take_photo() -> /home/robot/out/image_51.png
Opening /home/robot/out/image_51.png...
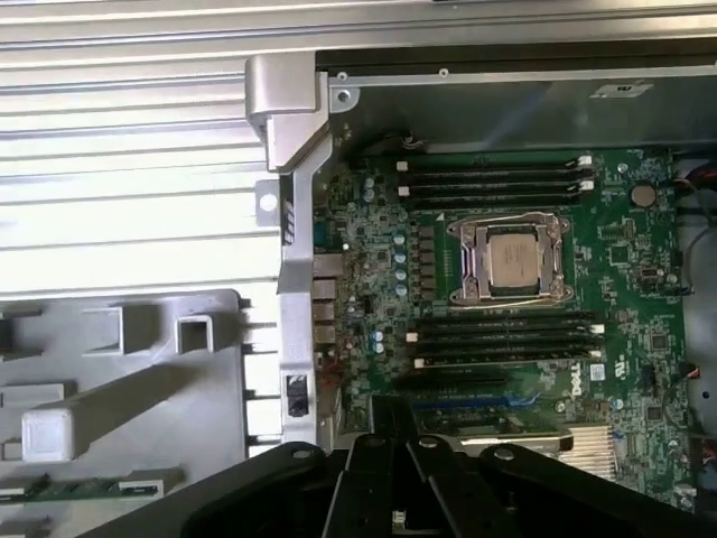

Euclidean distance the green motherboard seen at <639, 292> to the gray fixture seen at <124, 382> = 40.4 cm
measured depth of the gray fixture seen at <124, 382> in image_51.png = 31.0 cm
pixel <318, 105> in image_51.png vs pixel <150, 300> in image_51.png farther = pixel <150, 300> in image_51.png
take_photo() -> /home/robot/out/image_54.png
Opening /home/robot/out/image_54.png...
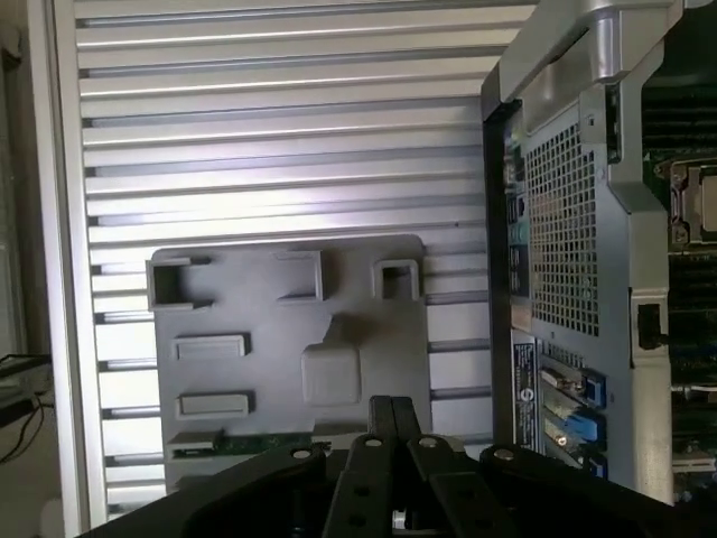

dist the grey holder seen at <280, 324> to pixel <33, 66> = 29.0 cm
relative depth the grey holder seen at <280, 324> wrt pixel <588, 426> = 13.1 cm
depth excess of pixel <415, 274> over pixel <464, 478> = 22.9 cm
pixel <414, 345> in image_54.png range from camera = 35.6 cm
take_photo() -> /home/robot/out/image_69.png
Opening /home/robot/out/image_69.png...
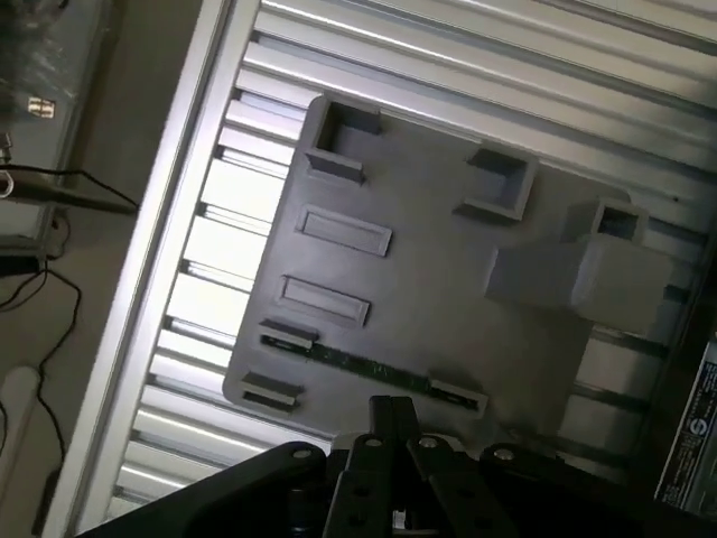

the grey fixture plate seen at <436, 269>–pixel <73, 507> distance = 29.2 cm
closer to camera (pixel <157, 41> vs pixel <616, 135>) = pixel <616, 135>
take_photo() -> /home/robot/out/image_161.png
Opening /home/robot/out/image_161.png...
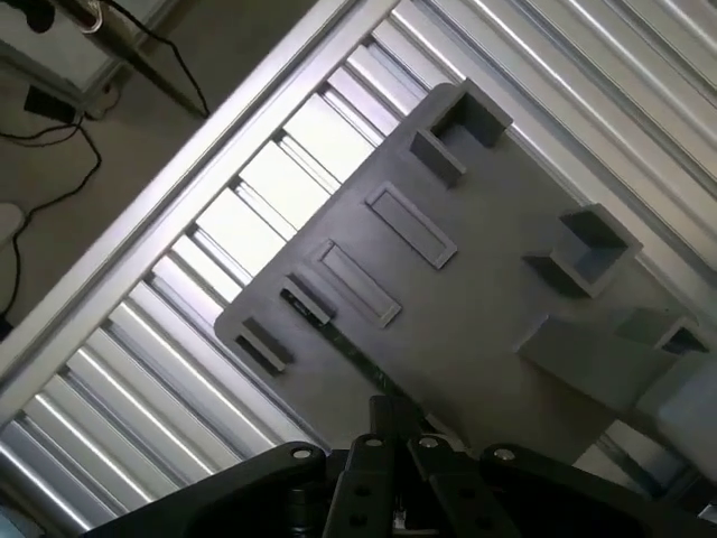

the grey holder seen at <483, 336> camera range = 26.3 cm
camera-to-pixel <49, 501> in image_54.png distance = 121.3 cm
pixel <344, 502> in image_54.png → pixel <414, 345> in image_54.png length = 28.2 cm
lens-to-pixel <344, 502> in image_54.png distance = 7.9 cm
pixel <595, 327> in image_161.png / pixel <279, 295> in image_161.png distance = 18.8 cm
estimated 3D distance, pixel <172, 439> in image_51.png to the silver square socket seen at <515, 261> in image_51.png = 32.3 cm
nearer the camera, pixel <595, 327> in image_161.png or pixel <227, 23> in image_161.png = pixel <595, 327> in image_161.png
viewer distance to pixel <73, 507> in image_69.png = 29.5 cm
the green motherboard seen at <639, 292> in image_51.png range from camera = 35.9 cm
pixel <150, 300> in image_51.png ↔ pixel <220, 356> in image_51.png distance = 7.8 cm
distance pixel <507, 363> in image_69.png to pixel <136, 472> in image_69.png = 25.9 cm
